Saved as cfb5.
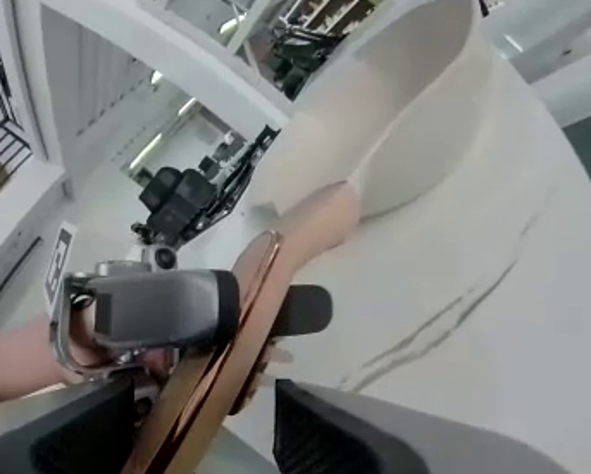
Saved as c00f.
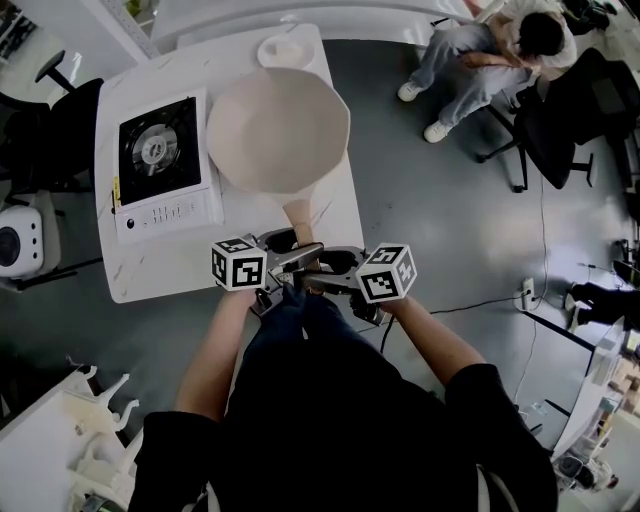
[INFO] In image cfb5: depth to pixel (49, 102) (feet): 4.6
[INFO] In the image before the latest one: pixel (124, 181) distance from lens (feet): 12.9
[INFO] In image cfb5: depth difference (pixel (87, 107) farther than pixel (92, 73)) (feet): 1.1
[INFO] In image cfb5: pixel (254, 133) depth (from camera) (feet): 4.4
